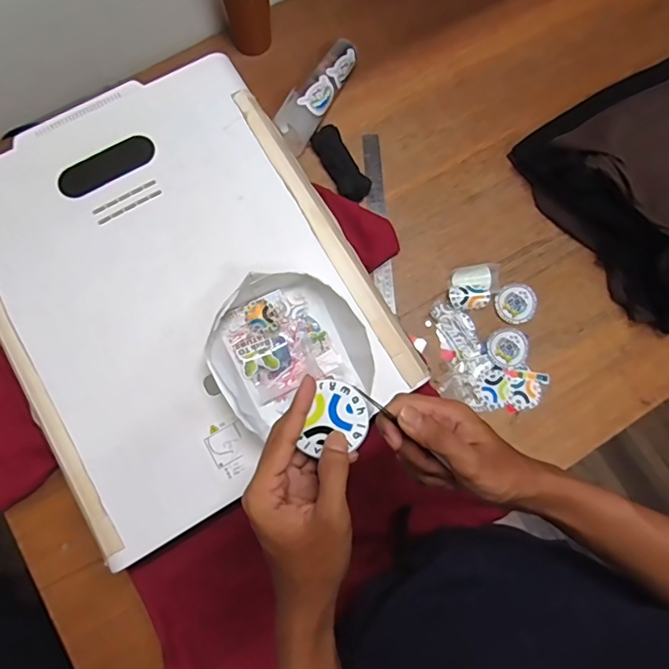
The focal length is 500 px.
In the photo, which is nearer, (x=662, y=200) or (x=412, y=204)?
(x=662, y=200)

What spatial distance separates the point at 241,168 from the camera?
0.616 metres

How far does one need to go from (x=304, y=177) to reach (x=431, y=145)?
300mm

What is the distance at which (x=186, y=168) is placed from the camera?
61.4 cm

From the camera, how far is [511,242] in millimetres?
785

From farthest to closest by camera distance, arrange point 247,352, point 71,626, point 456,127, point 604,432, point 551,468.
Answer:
point 456,127
point 604,432
point 71,626
point 247,352
point 551,468

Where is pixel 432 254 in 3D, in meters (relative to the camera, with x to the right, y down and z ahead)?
(0.152, -0.124, 0.782)

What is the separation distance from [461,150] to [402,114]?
0.115 metres

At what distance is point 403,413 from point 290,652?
17.9 cm

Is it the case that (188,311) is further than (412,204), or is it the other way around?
(412,204)

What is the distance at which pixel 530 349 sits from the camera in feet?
2.461

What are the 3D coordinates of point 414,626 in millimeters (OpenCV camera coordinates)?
(61, 222, 383)

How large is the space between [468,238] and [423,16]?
1.381ft

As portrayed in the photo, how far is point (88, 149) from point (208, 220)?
0.591 feet

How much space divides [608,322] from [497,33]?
1.744 ft

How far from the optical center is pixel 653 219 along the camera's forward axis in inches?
26.16

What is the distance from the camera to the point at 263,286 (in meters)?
0.552

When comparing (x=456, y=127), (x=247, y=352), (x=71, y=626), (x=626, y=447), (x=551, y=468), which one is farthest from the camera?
(x=626, y=447)

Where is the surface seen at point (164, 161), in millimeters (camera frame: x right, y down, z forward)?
(-209, -212, 617)

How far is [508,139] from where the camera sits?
2.744 feet

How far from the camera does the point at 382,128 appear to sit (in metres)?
0.828

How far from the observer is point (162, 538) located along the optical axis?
53.5 centimetres

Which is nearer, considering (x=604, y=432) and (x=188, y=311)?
(x=188, y=311)
